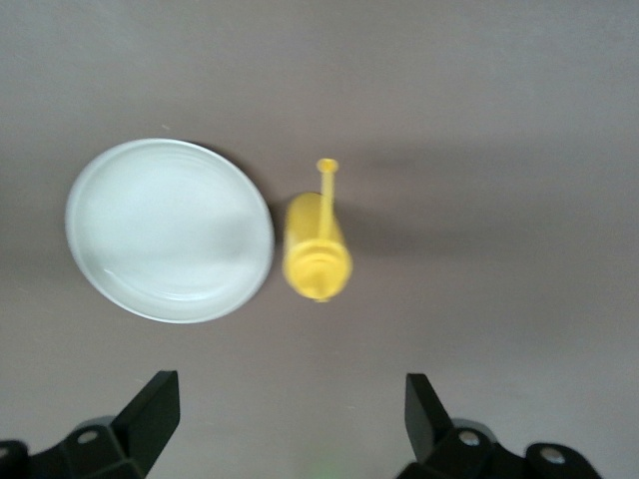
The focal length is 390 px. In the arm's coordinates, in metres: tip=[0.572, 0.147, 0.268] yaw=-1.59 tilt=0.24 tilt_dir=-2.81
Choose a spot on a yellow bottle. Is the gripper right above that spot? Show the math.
Yellow bottle: at (318, 263)
Where the gripper would land: (289, 257)
Offset right in the image ≈ 0.020 m
Offset up in the image ≈ 0.004 m
Image right, in the arm's axes = (cos(yaw), sin(yaw)) = (cos(-1.59), sin(-1.59)) = (-0.019, -1.000)
Image up, in the arm's axes = (-sin(yaw), cos(yaw)) = (1.000, -0.019)
Move = offset right × image right + offset up × image up = 0.020 × (-0.019, -1.000) + 0.004 × (1.000, -0.019) = (0.004, -0.020) m
Goal = tip + move = (0.572, 0.147) + (0.004, -0.020) = (0.576, 0.127) m
Length of the move = √(0.004² + (-0.020)²) = 0.02040 m
Lined up (within 0.02 m)? 0.02040 ≥ 0.02, so no
